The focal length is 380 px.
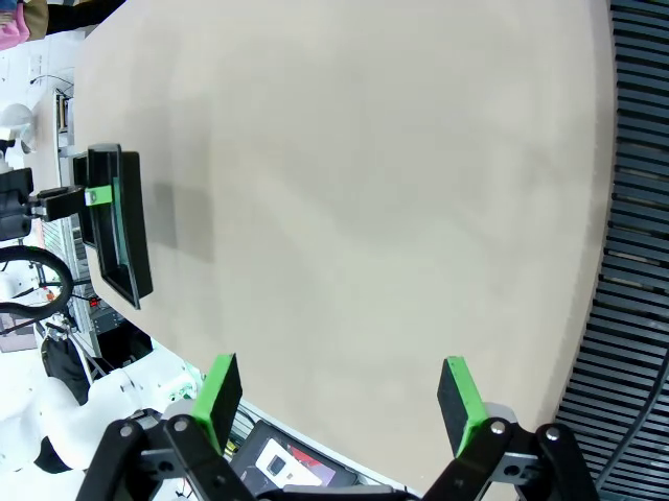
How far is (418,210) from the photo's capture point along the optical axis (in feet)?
0.865

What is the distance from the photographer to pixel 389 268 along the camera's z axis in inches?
11.47

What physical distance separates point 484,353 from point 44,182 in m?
2.048

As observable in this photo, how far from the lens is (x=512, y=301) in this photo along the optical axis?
23.7 centimetres

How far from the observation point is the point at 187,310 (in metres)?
0.504

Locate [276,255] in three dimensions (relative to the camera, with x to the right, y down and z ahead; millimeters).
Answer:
(-56, -6, 364)

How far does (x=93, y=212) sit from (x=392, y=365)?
425mm

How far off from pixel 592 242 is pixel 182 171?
0.432m

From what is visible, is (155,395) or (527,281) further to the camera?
(155,395)

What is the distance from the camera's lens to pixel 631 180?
0.155 metres

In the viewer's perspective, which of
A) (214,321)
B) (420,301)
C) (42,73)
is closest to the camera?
(420,301)

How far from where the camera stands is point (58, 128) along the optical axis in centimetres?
123.4

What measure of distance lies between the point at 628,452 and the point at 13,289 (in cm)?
207.2

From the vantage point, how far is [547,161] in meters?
0.201

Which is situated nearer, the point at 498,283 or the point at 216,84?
the point at 498,283

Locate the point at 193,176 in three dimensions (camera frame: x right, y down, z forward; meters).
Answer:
(-0.166, -0.100, 0.415)

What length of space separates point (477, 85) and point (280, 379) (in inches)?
14.05

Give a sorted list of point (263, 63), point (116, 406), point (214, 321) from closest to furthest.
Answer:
point (263, 63) < point (214, 321) < point (116, 406)

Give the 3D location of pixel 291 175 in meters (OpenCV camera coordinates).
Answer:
(-0.038, -0.076, 0.327)

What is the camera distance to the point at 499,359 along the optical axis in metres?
0.253

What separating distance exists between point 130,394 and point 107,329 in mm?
1215

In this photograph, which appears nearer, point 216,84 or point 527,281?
point 527,281

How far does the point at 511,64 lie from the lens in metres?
0.196
